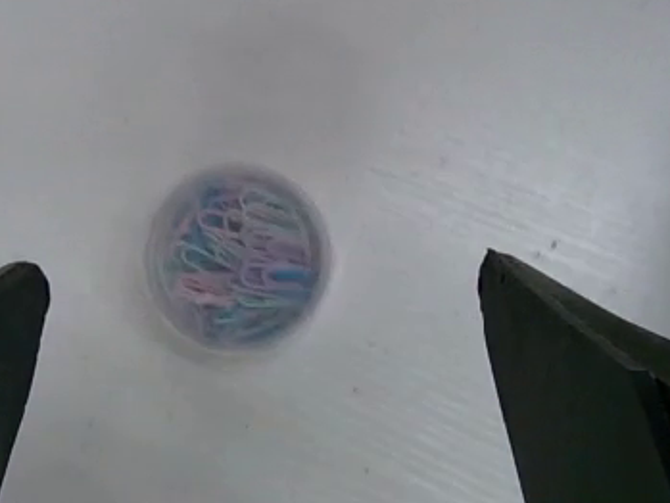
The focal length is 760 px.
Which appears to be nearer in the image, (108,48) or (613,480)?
(613,480)

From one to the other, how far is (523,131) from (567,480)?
19.6cm

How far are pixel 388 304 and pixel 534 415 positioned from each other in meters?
0.161

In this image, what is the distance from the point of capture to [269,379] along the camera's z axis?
0.922 ft

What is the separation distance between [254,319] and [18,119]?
0.431ft

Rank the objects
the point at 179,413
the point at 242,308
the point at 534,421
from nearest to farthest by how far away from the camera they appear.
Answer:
1. the point at 534,421
2. the point at 242,308
3. the point at 179,413

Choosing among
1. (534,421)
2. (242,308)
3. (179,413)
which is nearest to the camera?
(534,421)

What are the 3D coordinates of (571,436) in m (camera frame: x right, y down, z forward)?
(0.032, 0.025, 0.108)

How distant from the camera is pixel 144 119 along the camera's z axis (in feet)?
0.938

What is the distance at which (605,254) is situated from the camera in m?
0.284

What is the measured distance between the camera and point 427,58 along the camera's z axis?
288mm

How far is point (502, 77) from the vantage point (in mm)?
288

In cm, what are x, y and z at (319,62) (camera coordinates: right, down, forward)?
(-0.6, -7.3, 28.7)

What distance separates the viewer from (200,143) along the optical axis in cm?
28.5

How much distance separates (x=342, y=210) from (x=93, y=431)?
0.122m

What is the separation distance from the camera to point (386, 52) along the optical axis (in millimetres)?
288

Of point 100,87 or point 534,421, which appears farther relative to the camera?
point 100,87

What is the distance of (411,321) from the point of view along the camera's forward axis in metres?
0.283

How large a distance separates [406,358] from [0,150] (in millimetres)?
173

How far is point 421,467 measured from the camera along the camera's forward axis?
0.280 meters

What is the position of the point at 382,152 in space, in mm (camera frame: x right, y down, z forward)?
(18, -38, 286)
